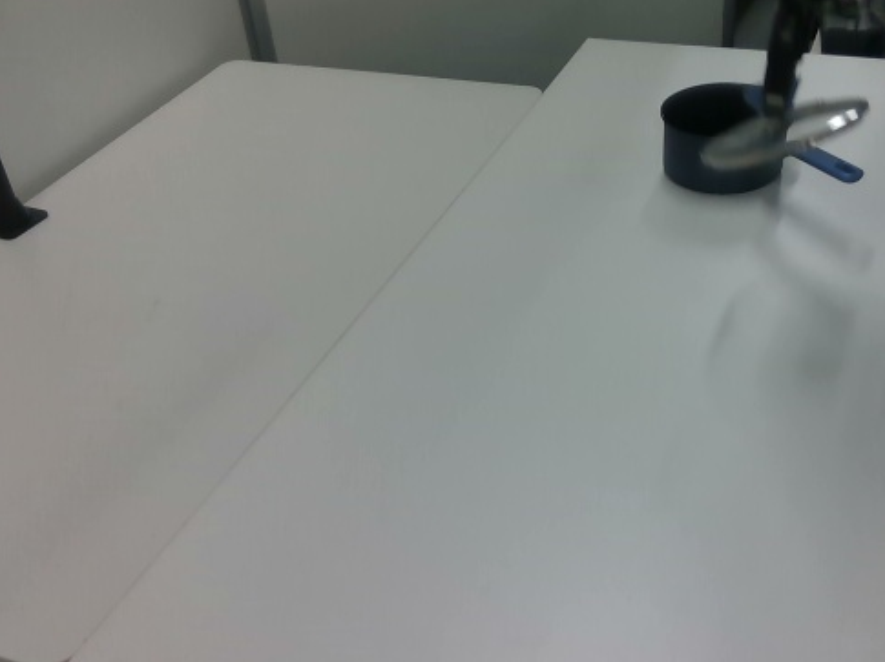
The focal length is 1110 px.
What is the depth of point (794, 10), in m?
1.039
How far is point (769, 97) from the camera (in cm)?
109.6
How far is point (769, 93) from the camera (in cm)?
110.1
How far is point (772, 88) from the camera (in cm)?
107.1
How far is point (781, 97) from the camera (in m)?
1.092
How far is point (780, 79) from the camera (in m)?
1.071
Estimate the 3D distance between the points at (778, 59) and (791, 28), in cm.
3.0
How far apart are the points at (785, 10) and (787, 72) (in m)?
0.057
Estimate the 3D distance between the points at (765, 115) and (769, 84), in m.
0.045
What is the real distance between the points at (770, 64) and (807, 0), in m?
0.065
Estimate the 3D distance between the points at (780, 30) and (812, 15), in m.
0.055
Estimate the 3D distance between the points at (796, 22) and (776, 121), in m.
0.107
